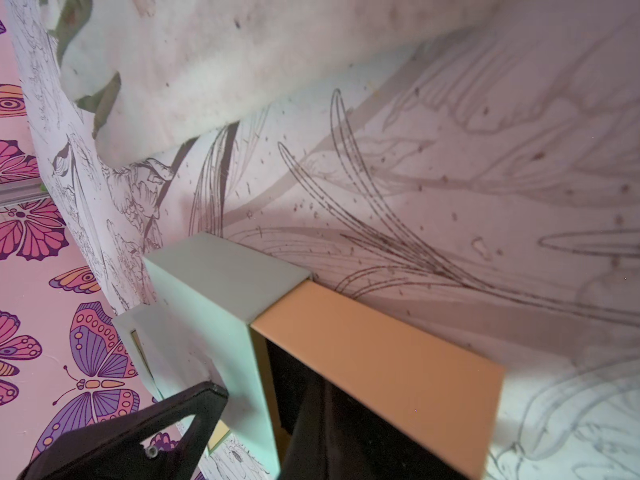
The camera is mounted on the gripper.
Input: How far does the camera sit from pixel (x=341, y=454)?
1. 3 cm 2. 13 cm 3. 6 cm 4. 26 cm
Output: 3.
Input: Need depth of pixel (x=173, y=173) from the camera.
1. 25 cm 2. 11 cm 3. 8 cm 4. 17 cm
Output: 4.
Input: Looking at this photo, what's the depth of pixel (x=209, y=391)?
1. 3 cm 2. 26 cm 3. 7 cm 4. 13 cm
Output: 4.
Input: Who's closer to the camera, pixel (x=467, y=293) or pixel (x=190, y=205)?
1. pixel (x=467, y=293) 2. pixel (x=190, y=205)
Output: 1.
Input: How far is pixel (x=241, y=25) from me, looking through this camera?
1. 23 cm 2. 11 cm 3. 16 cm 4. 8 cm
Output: 4.
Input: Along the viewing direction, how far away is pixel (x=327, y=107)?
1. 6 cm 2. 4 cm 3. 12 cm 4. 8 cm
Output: 4.
